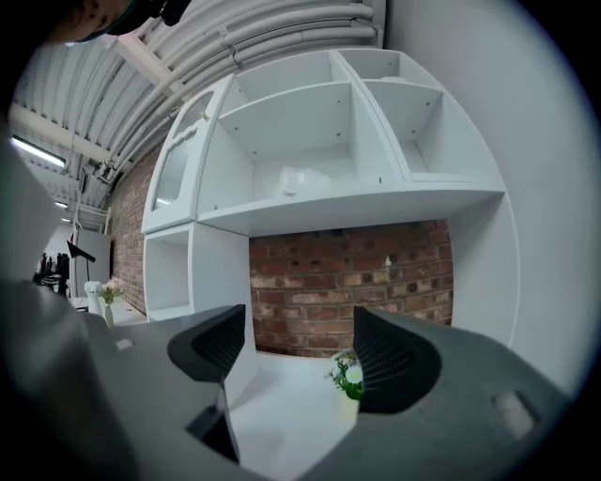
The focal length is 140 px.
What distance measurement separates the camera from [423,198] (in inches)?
8.09

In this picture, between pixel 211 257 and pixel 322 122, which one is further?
pixel 322 122

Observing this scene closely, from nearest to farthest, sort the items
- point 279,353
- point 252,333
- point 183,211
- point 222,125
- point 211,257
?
1. point 183,211
2. point 211,257
3. point 222,125
4. point 252,333
5. point 279,353

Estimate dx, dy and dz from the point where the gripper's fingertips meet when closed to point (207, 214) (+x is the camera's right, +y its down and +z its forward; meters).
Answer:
(-0.183, -0.102, 0.158)

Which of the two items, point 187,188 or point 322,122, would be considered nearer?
point 187,188

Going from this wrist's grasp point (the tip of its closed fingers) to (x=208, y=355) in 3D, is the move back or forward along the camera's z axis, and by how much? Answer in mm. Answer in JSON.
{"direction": "back", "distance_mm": 61}

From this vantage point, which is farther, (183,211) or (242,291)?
(242,291)

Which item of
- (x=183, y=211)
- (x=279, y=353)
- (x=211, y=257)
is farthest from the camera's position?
(x=279, y=353)

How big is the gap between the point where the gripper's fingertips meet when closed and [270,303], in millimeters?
480

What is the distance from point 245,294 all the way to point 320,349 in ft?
1.170

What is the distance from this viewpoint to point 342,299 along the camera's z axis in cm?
47.4

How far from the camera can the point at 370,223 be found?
383mm

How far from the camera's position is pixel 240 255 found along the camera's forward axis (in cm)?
42.8

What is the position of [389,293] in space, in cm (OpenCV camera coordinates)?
(32.4, 19.9, 44.0)

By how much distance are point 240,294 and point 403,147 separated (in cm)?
76.8

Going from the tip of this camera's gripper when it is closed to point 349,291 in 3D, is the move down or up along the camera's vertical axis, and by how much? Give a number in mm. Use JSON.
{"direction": "down", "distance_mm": 138}

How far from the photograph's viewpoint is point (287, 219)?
30.7 cm

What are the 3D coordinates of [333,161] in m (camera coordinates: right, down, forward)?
(0.128, -0.280, 0.472)

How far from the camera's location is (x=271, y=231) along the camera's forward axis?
0.430 m

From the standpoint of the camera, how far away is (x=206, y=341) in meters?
0.046

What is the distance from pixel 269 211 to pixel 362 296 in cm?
43.3

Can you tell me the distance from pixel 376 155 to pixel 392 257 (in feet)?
1.203

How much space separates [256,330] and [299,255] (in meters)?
0.368

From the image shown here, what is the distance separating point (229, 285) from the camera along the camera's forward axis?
0.357 m

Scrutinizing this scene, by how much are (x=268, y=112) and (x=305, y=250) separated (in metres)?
0.469

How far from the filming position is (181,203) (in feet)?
0.880

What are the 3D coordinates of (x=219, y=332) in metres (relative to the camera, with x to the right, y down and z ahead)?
(-0.038, 0.045, 0.055)
